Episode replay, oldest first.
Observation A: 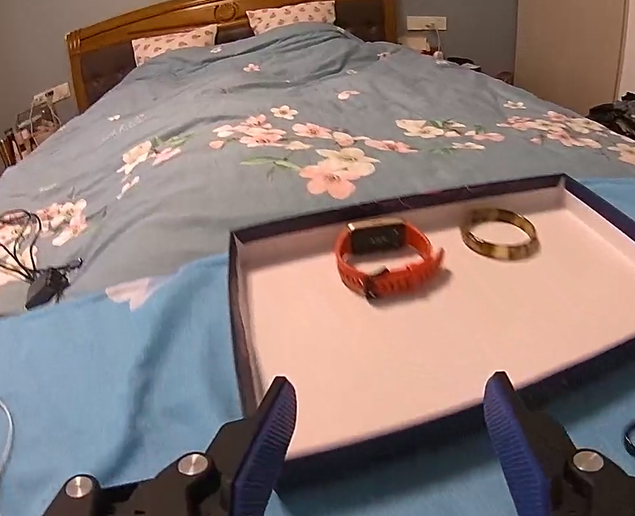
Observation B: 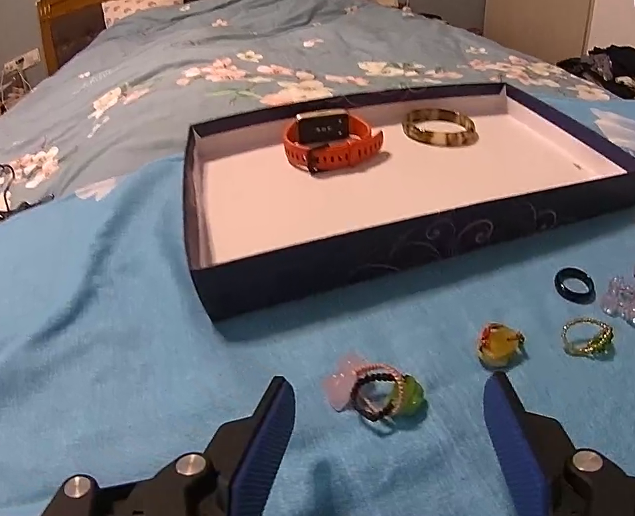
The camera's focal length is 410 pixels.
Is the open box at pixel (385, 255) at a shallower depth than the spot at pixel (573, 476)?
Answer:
No.
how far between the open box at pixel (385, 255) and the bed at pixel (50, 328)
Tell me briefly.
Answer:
Close to 18.5cm.
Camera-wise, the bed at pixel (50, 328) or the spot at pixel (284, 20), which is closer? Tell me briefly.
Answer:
The bed at pixel (50, 328), by the look of it.
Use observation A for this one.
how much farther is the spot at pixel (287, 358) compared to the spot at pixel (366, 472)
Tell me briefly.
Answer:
My estimate is 6.4cm.
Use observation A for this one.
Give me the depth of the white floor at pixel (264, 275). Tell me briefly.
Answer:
29.9cm.
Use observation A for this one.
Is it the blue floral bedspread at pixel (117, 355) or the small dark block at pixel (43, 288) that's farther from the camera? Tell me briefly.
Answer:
It's the small dark block.
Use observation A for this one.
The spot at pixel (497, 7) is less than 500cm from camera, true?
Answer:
Yes.
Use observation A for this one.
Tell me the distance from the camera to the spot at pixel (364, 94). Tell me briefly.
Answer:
Roughly 110.5cm from the viewpoint.
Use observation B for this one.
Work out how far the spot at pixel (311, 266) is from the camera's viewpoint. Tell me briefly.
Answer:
About 18.6cm from the camera.
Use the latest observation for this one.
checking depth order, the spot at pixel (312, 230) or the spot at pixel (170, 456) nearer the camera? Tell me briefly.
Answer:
Should be the spot at pixel (170, 456).
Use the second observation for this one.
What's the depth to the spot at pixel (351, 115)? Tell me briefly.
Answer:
The spot at pixel (351, 115) sits about 31.3cm away.
